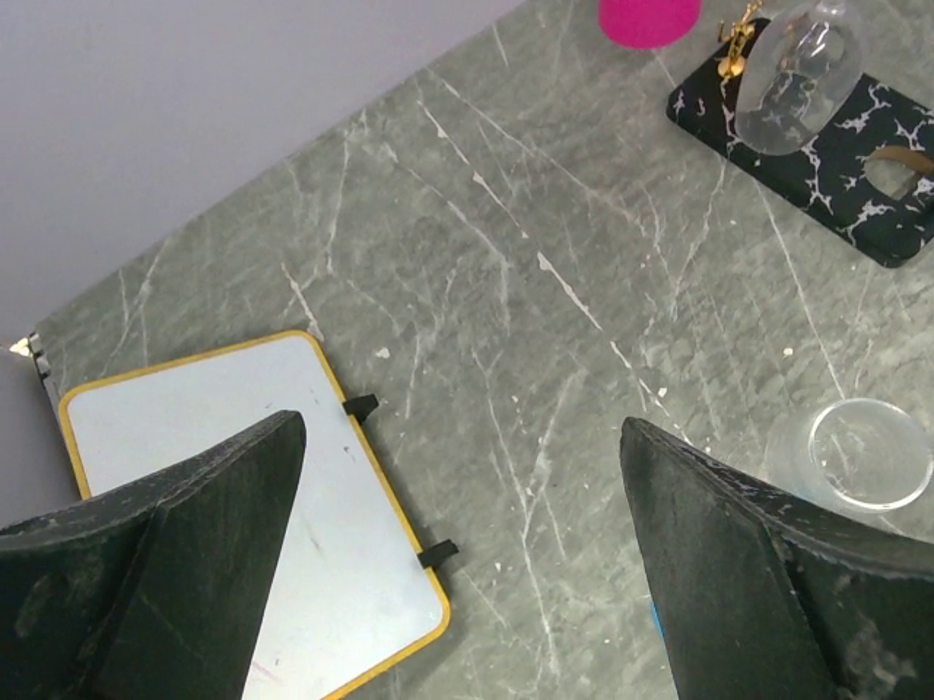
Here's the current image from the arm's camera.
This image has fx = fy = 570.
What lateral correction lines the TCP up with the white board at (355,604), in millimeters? left by 85
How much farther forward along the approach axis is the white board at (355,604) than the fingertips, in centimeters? 5.0
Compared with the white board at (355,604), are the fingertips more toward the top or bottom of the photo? top
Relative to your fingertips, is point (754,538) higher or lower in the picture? lower
